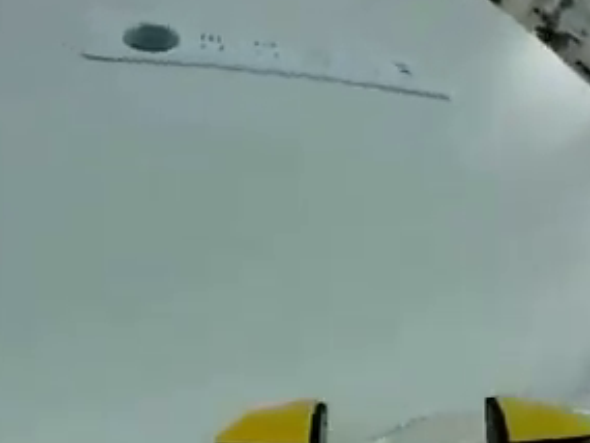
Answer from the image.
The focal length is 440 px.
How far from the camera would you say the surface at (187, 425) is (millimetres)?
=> Roughly 132 mm.
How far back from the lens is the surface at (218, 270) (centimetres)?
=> Its depth is about 17.7 cm.
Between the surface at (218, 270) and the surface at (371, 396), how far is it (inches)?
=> roughly 3.1 in
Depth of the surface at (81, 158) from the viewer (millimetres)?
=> The camera is 195 mm from the surface at (81, 158).
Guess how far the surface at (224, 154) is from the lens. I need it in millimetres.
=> Depth: 225 mm.
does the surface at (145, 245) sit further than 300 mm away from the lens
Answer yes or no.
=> No
